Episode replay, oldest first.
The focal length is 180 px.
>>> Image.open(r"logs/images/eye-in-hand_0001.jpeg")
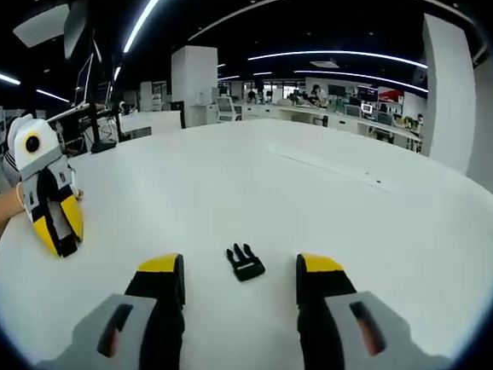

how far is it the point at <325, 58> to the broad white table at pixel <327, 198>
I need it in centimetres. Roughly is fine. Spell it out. Five hundred thirty-four centimetres
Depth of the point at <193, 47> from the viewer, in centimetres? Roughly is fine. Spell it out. Three hundred fifty-nine centimetres
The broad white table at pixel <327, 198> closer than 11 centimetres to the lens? No
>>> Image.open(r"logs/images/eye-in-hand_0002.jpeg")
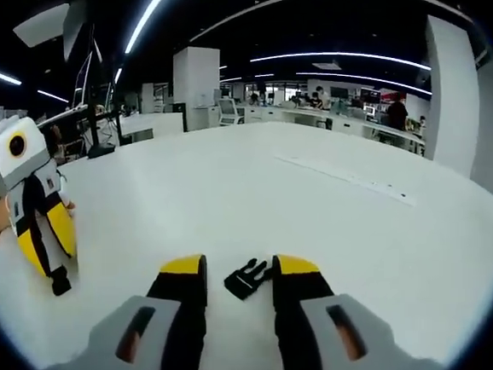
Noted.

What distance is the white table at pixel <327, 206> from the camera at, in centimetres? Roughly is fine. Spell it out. Twenty centimetres
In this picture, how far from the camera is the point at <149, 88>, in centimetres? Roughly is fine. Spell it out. Four hundred fifty-eight centimetres
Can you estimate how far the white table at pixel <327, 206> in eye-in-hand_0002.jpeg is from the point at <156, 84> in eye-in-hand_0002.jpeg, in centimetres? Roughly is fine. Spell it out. Six hundred twenty-eight centimetres
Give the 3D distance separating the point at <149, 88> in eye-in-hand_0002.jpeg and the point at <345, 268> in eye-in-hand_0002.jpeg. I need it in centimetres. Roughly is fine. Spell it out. Six hundred twenty-nine centimetres
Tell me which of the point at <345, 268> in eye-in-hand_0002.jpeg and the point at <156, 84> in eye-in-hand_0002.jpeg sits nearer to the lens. The point at <345, 268> in eye-in-hand_0002.jpeg
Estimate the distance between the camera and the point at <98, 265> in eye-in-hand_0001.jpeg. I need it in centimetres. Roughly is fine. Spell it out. Eleven centimetres
